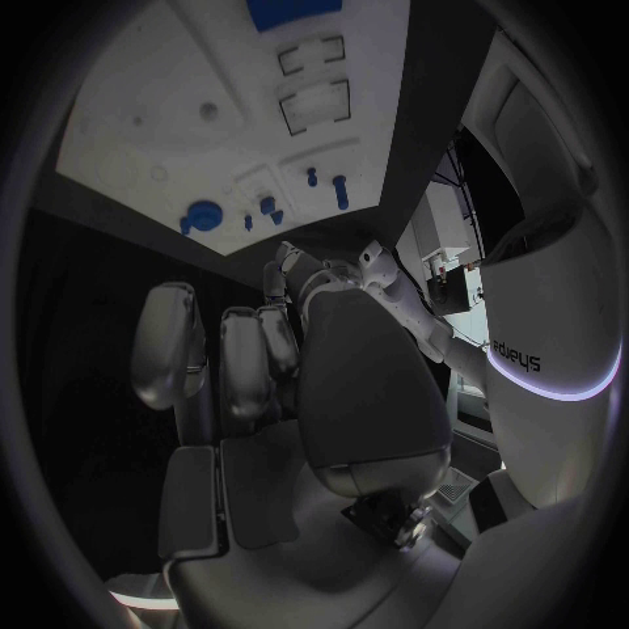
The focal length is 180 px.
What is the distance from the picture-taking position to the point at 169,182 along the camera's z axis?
168mm

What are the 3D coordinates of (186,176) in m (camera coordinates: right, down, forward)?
(-0.162, -0.145, 0.171)

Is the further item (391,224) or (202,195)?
(391,224)

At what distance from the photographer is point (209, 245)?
0.35 metres

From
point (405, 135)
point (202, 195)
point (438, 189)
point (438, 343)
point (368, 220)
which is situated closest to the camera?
point (405, 135)

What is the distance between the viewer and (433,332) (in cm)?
50.5

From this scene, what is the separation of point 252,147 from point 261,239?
218 millimetres

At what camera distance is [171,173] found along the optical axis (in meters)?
0.16

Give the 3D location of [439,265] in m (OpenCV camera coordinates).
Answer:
(1.318, -0.394, 1.486)

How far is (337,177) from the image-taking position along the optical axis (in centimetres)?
23.7

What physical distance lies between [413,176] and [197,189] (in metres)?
0.36

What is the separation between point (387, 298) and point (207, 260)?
19.84 inches

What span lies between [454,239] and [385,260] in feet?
5.11

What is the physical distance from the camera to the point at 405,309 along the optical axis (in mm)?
485

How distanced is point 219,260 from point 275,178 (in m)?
0.28

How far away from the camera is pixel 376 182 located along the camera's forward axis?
0.876 feet

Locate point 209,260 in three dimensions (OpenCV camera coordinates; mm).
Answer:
(-267, -114, 415)

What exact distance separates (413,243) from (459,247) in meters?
0.49

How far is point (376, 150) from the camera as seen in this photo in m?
0.20

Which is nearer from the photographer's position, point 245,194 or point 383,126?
point 383,126

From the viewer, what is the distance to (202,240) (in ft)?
1.05

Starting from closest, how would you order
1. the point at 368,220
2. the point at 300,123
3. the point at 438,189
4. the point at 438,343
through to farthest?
the point at 300,123 < the point at 368,220 < the point at 438,343 < the point at 438,189

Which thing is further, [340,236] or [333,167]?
[340,236]
